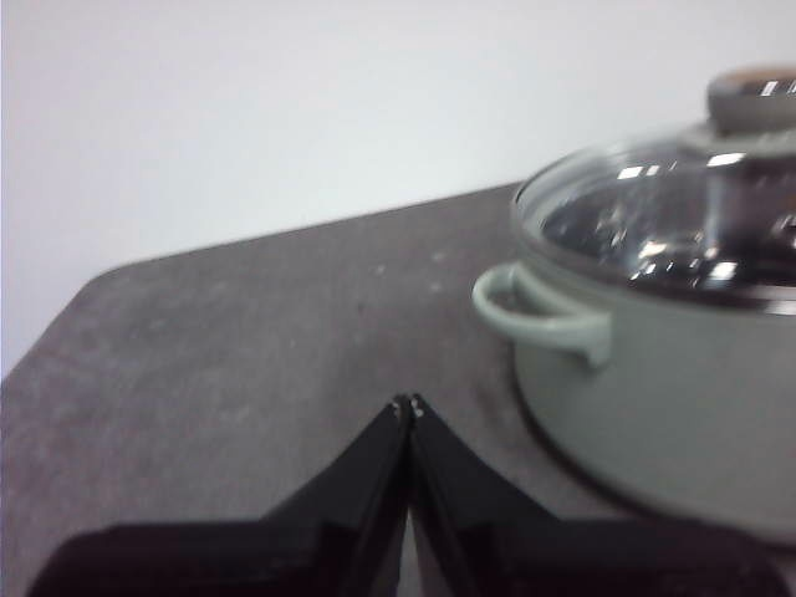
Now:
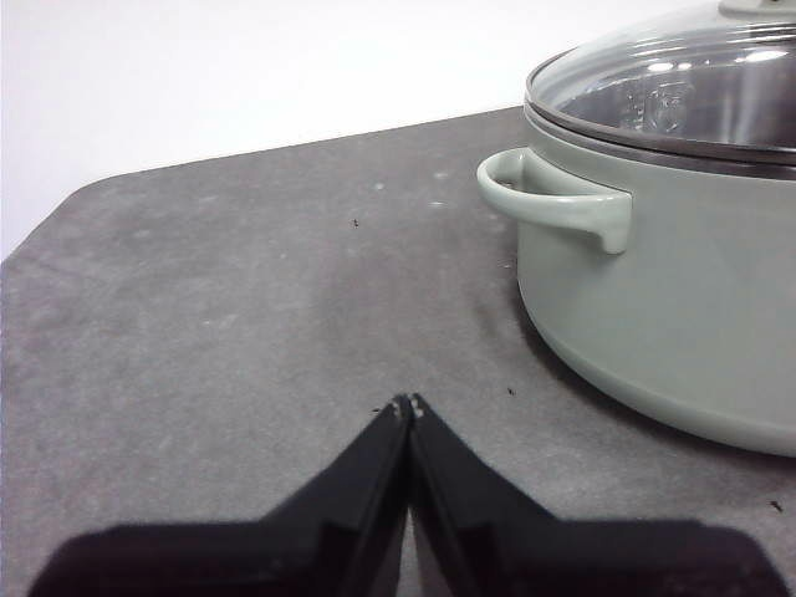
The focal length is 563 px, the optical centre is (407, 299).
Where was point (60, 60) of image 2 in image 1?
[78, 160]
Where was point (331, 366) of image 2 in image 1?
hidden
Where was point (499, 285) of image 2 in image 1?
[499, 370]
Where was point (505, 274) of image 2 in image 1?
[505, 358]
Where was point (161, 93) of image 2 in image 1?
[172, 187]
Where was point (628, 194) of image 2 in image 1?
[607, 314]
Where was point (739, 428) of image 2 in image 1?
[724, 520]
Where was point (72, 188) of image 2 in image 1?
[87, 278]
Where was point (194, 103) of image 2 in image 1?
[204, 194]
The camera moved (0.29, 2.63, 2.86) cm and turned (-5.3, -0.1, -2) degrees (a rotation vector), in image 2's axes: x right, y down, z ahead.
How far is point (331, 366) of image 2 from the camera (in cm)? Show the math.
In image 1: hidden, so can't triangulate
Depth: about 34.4 cm
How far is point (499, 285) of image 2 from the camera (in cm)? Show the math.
In image 1: (499, 370)
Lens distortion: small
Without the rotation = (499, 370) rotated by (5.3, 0.1, 2) degrees = (498, 321)
Disparity in y = 321 - 285 = 36 px
Pixels from centre = 321 - 299 = 22 px
Depth = (focal length * move down - pixels from centre * move ahead) / disparity = (563 * 2.63 - 22 * 2.86) / 36 = (1480.69 - 62.92) / 36 = 1417.77 / 36 = 39.4 cm
